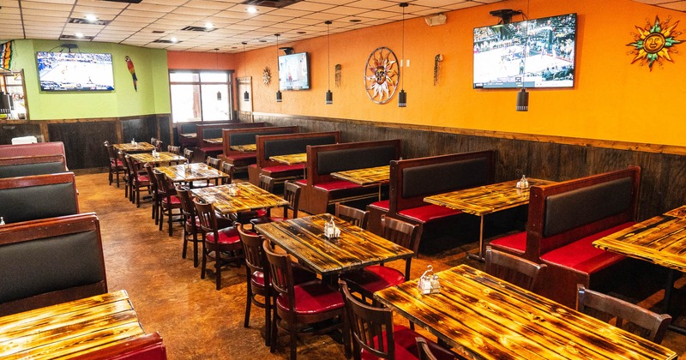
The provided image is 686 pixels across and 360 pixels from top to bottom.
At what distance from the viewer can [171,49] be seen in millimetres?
12773

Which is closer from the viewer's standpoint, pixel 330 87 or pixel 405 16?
pixel 405 16

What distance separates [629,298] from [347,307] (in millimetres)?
3246

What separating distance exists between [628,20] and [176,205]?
6072mm

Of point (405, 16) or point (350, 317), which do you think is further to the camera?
point (405, 16)

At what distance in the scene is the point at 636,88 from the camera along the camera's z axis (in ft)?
16.9

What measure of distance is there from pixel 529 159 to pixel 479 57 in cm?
170

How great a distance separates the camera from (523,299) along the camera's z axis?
253 centimetres

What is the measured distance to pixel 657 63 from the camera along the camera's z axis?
16.2ft

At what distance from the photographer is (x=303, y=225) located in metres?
3.95

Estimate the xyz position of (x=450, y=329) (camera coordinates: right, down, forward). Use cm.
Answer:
(53, 74, 222)

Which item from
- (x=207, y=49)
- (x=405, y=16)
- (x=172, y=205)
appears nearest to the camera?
(x=172, y=205)

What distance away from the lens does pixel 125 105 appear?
1192cm

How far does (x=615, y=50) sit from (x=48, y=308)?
19.6 feet

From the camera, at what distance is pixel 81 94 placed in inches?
439

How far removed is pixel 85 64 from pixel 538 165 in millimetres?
10541

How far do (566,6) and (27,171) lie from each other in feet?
23.1

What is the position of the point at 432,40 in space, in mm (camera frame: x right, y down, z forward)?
(1494, -2323, 7531)

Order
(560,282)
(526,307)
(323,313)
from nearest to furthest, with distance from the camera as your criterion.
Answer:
1. (526,307)
2. (323,313)
3. (560,282)

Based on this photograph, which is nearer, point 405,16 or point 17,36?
point 405,16

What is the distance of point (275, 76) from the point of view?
40.2 feet

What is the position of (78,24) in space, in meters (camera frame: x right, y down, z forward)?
(-4.88, -2.87, 8.33)

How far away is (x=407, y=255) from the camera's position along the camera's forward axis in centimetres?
330
